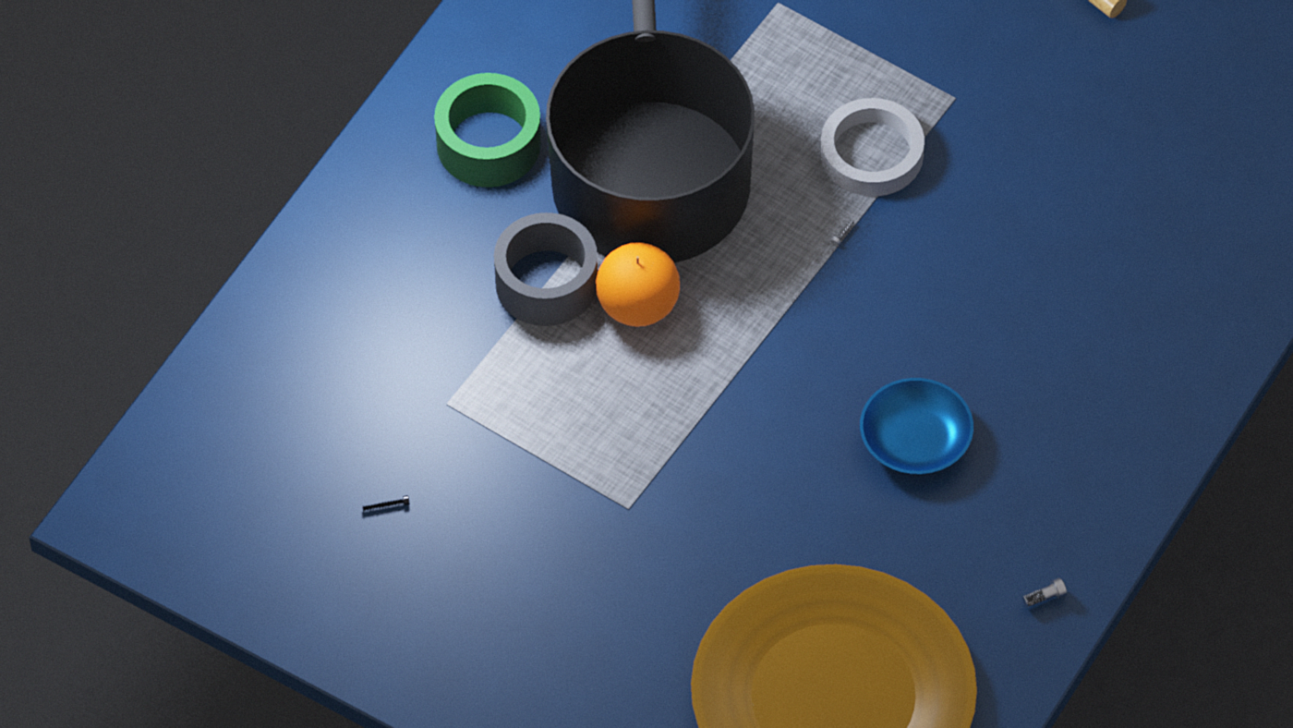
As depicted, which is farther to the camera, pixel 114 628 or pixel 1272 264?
pixel 114 628

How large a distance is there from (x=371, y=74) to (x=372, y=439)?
41.93 inches

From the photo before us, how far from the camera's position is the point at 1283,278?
17.866 feet

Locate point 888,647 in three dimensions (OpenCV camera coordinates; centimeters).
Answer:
(22.4, 26.1, 522.1)

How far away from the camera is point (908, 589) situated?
5.238 metres

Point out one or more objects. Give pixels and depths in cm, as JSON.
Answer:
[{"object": "pot", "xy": [651, 140], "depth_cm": 553.3}]

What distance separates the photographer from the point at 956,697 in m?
5.179

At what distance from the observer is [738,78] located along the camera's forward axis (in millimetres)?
5443

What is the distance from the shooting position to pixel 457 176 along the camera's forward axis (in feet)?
18.085

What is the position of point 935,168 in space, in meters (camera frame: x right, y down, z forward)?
(0.282, -0.191, 5.519)

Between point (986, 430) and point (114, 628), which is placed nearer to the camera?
point (986, 430)

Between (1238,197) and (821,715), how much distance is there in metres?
0.711

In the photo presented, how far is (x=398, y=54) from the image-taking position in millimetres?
6355

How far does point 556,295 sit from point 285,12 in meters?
1.108

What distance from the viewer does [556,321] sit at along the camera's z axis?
5416 mm

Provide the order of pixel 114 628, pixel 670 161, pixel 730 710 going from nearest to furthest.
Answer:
pixel 730 710 < pixel 670 161 < pixel 114 628

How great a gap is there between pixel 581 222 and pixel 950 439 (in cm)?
41.9

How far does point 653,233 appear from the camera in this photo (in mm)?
5409
